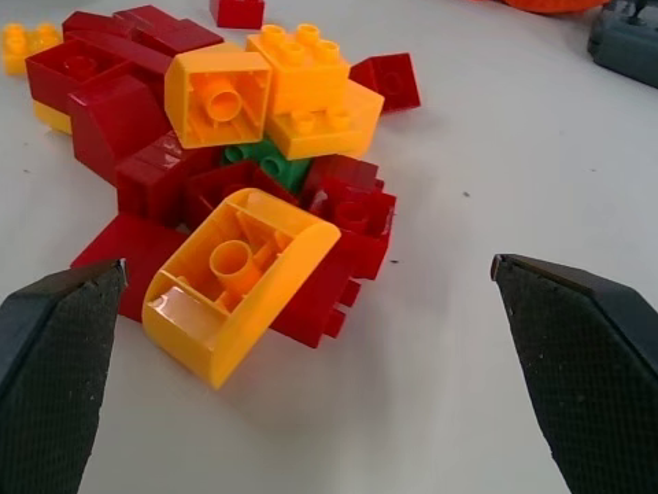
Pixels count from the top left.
How much distance lies between the spot at pixel <139, 81> and the spot at pixel <395, 295>, point to point? Give it in cm. 12.7 centimetres
What's the range from the camera to the spot at pixel <198, 209>? Give it in cm. 18.5 centimetres
I'd like the distance from the camera to the spot at pixel <74, 353>. Give it in cm. 7.6 centimetres
